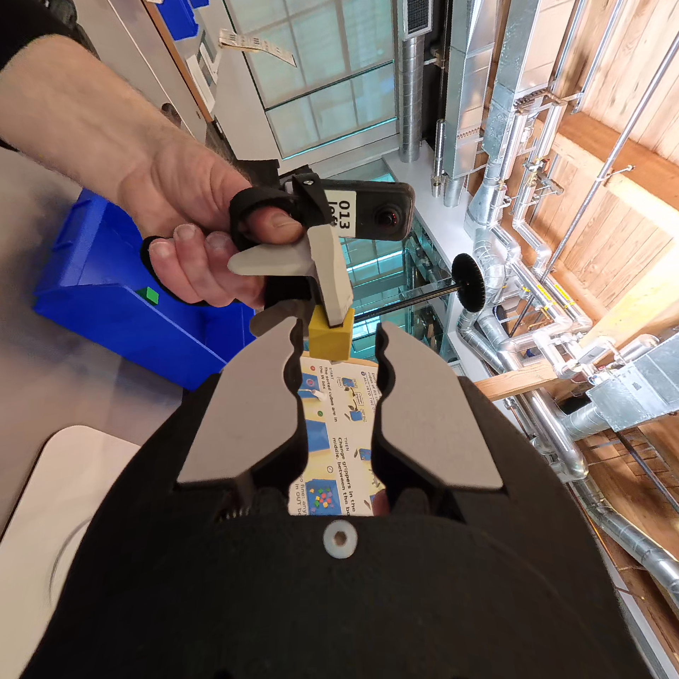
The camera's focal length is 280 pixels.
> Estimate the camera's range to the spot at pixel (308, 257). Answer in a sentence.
Measured from the camera, the spot at pixel (308, 257) is 144 millimetres away.
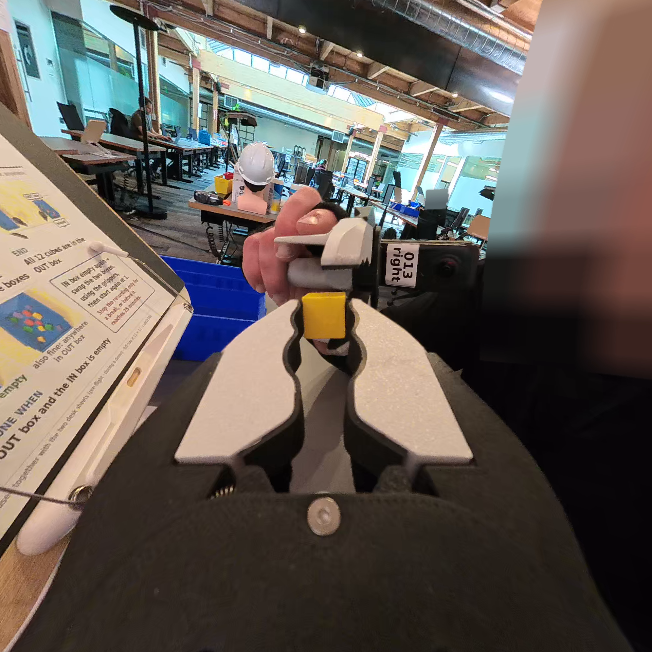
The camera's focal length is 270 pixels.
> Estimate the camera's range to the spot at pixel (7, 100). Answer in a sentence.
Measured from the camera, the spot at pixel (7, 100) is 2852 millimetres away.
